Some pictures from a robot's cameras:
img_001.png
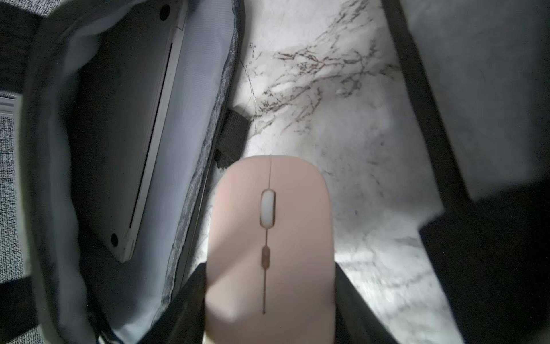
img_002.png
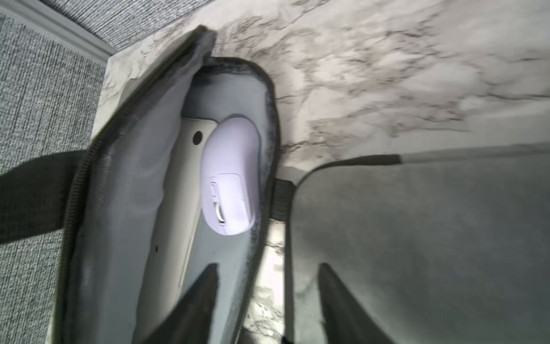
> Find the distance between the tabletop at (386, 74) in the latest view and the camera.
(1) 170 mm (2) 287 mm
1
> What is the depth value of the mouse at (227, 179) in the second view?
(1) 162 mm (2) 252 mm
1
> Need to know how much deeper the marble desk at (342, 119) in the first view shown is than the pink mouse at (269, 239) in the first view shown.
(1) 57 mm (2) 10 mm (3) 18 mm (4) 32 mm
1
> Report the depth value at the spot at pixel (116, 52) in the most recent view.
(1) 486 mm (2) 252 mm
1
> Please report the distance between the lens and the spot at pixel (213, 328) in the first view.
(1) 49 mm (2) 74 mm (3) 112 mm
2
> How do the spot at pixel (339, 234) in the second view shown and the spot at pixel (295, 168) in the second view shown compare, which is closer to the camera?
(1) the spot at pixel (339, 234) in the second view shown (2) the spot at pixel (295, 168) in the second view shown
1
